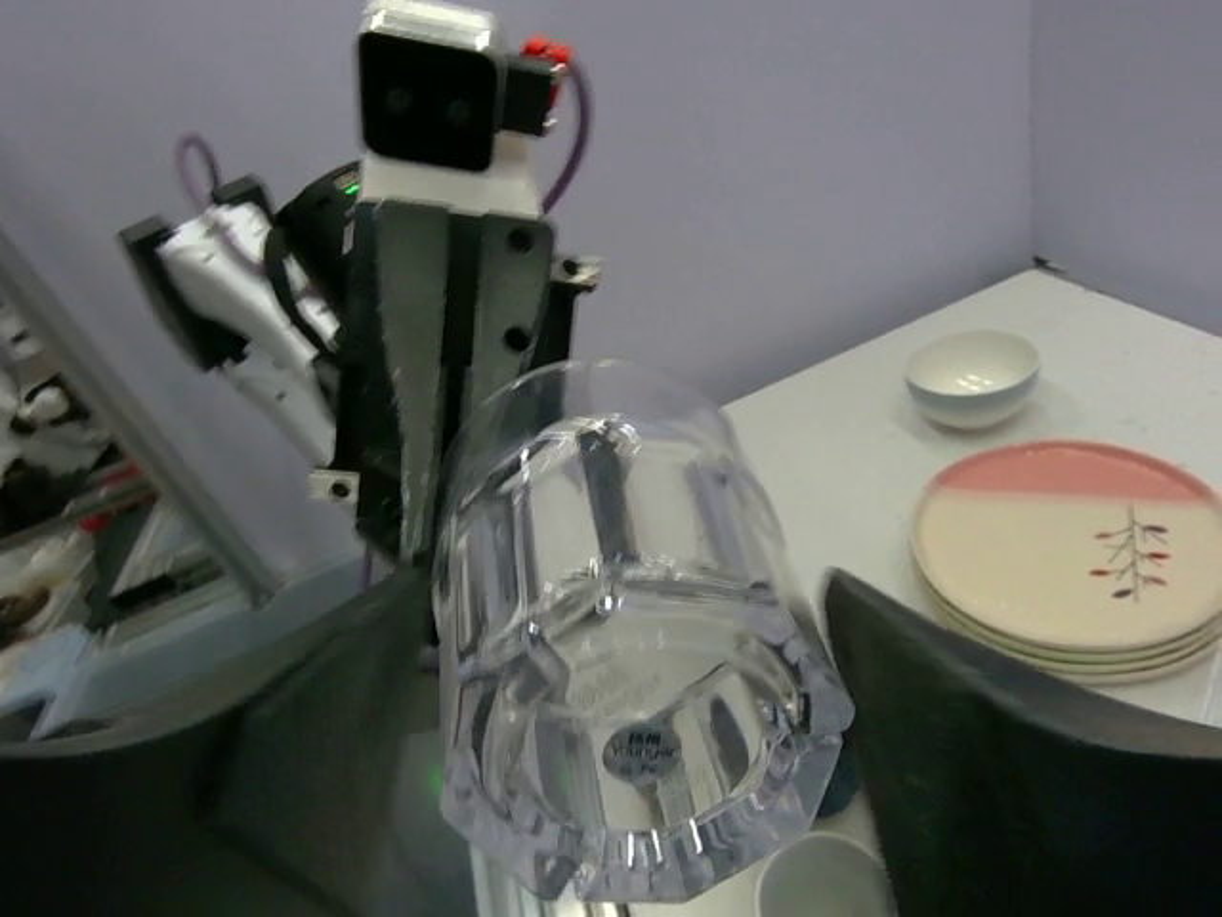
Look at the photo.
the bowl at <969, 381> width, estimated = 0.111 m
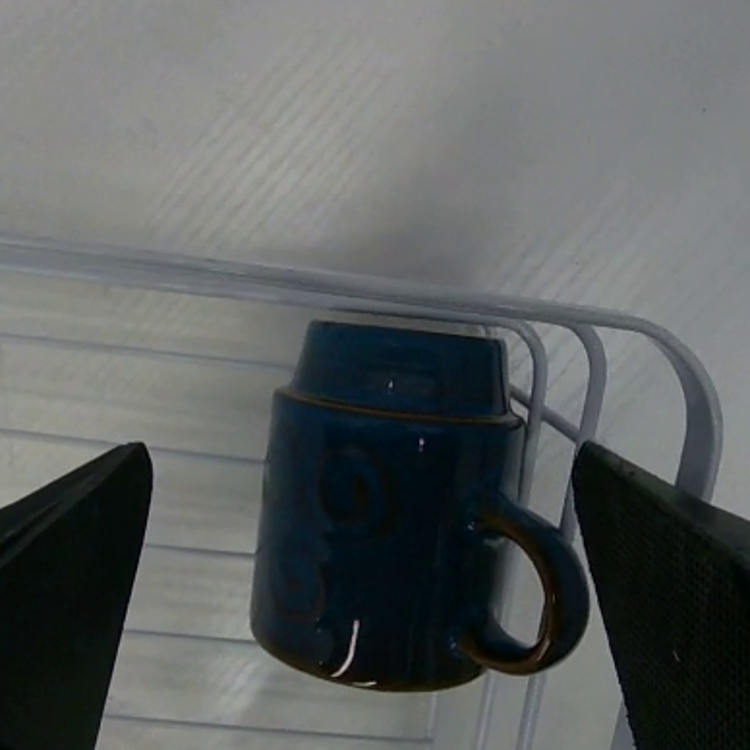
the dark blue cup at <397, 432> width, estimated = 0.066 m
